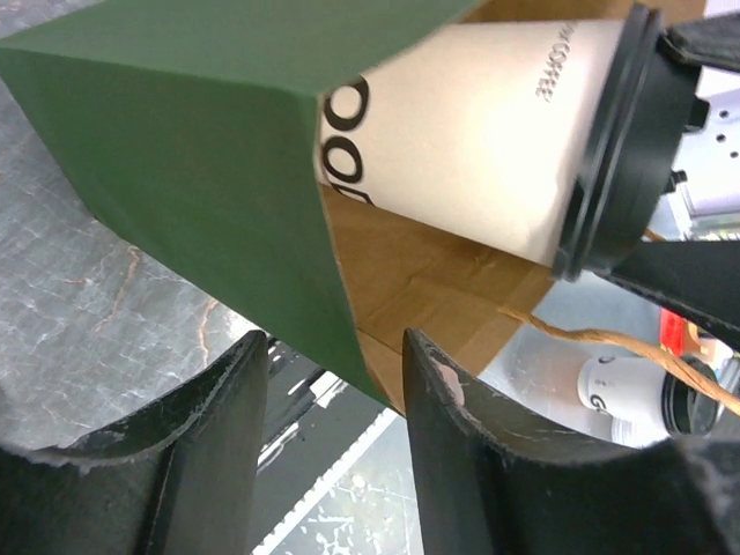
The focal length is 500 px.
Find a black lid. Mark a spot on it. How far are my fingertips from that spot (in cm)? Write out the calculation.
Where the fingertips would meet: pixel (333, 341), depth ≈ 14.9 cm
Black lid: pixel (639, 120), depth ≈ 12.7 cm
Forward = object depth - fingertip depth = 12.7 - 14.9 = -2.2 cm
Right of the fingertips ≈ 7.9 cm
Down from the fingertips ≈ -5.9 cm
Distance = √(forward² + right² + down²) = √((-2.2)² + 7.9² + (-5.9)²) = 10.1 cm
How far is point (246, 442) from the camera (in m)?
0.11
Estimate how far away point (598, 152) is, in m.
0.13
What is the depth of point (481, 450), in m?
0.07
